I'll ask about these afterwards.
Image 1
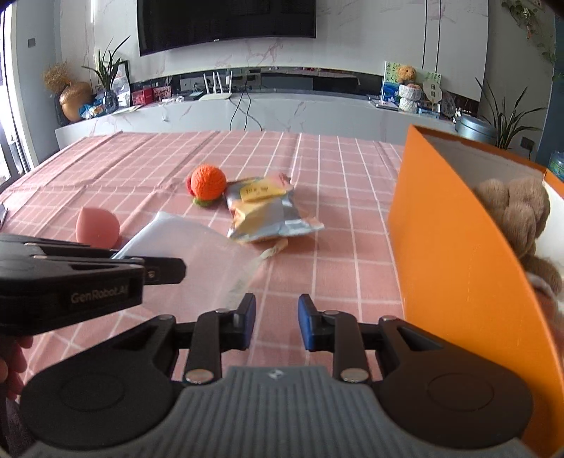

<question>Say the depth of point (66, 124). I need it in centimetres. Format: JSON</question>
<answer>{"estimate_cm": 164.9}</answer>
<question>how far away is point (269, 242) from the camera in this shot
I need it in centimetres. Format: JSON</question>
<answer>{"estimate_cm": 25.6}</answer>
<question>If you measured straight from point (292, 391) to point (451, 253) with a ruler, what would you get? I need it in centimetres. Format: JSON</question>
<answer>{"estimate_cm": 12.7}</answer>
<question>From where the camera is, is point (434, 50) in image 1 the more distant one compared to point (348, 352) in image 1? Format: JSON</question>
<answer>{"estimate": true}</answer>
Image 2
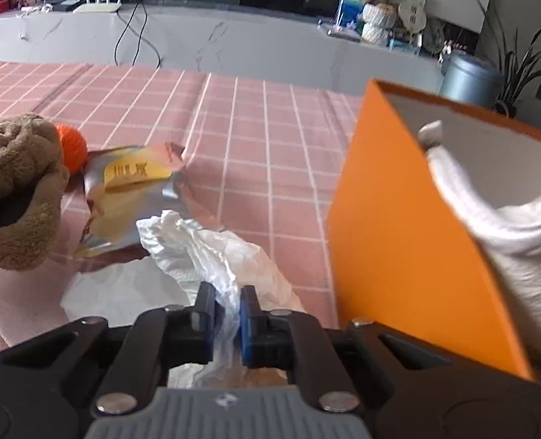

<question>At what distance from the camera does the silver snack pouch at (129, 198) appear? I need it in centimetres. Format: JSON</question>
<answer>{"estimate_cm": 21.9}</answer>
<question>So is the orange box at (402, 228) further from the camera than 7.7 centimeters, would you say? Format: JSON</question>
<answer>{"estimate": true}</answer>
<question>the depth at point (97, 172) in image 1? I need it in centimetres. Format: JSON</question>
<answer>{"estimate_cm": 41.9}</answer>
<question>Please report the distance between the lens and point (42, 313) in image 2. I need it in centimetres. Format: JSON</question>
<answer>{"estimate_cm": 17.4}</answer>
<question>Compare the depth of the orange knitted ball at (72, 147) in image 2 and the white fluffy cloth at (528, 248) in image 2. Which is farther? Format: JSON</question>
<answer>{"estimate": "orange knitted ball"}</answer>
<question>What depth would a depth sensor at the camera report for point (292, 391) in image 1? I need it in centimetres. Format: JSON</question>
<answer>{"estimate_cm": 4.9}</answer>
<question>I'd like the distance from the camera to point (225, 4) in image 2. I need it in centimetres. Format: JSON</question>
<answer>{"estimate_cm": 149.1}</answer>
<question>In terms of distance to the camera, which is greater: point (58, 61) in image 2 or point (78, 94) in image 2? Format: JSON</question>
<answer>{"estimate": "point (58, 61) in image 2"}</answer>
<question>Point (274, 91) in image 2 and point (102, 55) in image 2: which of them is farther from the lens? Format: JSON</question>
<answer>{"estimate": "point (102, 55) in image 2"}</answer>
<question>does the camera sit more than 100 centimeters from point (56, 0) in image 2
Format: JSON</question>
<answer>{"estimate": true}</answer>
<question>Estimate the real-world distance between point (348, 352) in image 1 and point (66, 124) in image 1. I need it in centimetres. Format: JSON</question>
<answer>{"estimate_cm": 270.7}</answer>
